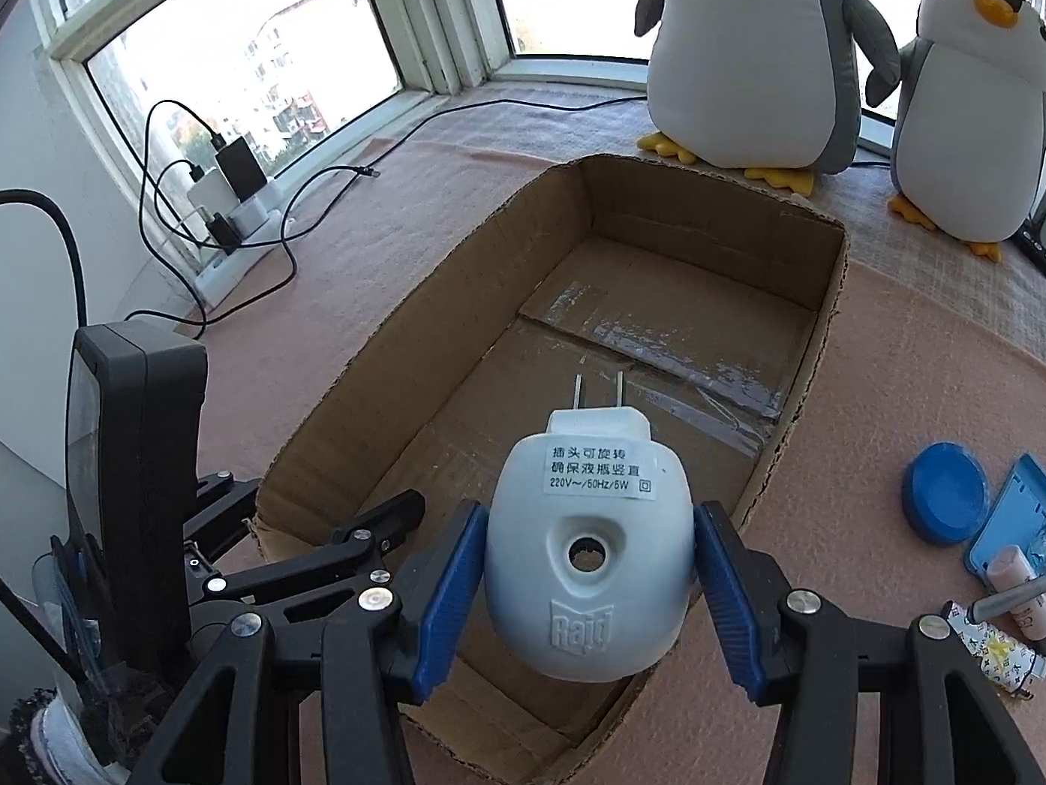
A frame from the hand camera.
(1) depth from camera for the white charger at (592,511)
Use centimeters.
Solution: About 9.8cm from the camera.
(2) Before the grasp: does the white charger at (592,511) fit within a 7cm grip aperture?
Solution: yes
